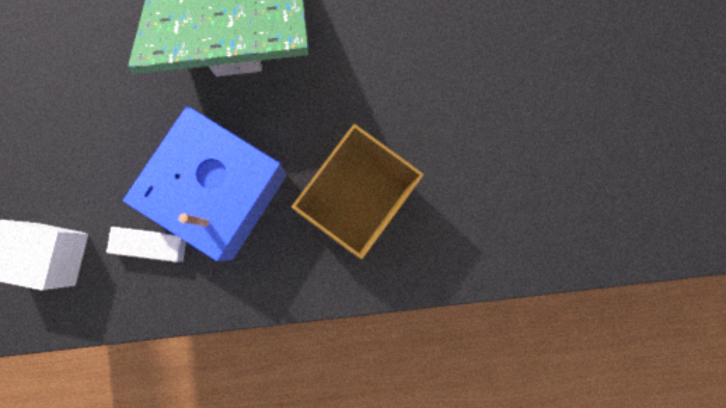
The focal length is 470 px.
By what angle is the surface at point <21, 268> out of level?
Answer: approximately 0°
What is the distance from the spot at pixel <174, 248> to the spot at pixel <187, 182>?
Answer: approximately 8.3 cm
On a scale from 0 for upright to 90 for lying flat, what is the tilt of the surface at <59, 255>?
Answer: approximately 0°
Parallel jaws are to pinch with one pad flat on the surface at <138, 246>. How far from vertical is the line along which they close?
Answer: approximately 0°
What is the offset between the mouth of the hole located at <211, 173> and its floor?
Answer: approximately 0.9 cm
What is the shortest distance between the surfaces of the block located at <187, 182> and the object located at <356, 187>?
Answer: approximately 3.4 cm
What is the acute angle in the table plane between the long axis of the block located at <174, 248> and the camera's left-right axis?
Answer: approximately 7°
